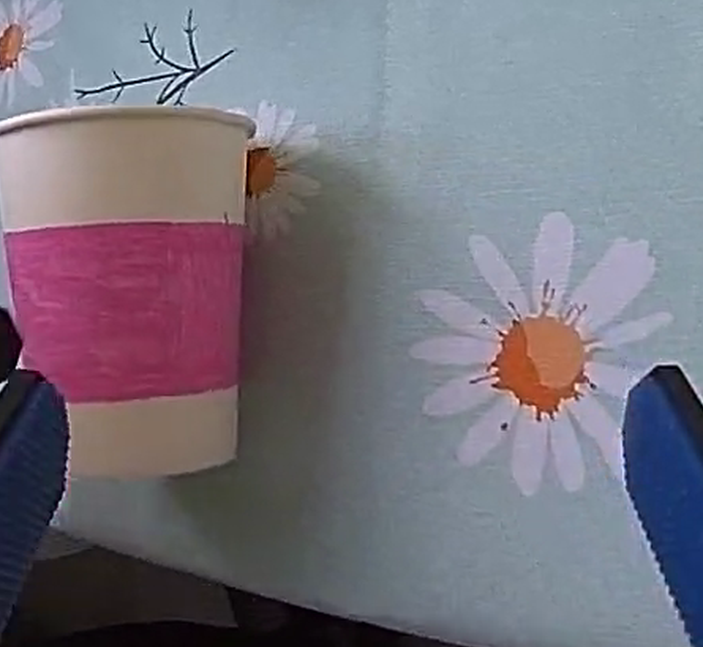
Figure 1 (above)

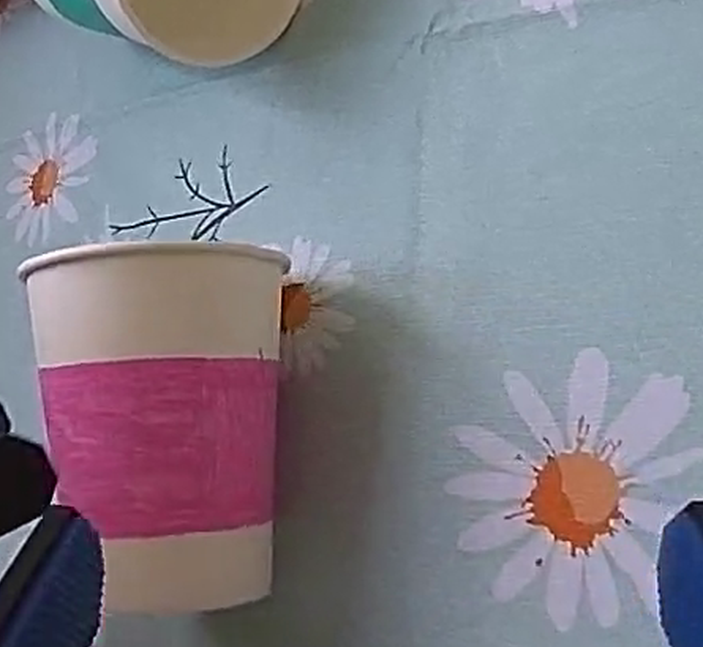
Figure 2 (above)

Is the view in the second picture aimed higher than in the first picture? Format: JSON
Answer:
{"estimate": "yes"}
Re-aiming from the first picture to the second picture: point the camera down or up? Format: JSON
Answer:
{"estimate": "up"}
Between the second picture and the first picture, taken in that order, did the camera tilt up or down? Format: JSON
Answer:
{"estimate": "down"}
